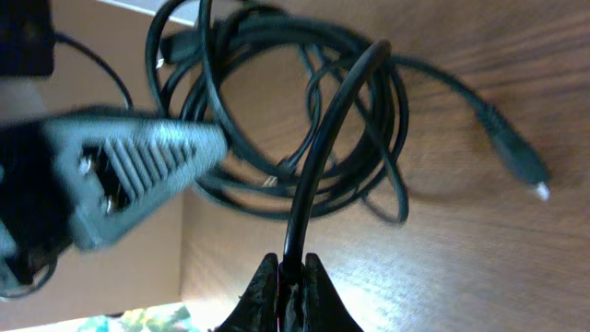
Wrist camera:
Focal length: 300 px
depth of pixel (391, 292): 228 millimeters
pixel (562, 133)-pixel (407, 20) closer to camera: Pixel (562, 133)
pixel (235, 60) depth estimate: 156 millimeters
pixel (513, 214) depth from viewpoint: 161 millimeters
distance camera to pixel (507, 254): 163 millimeters
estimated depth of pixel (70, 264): 727 millimeters
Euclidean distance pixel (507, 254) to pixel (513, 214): 23 millimeters
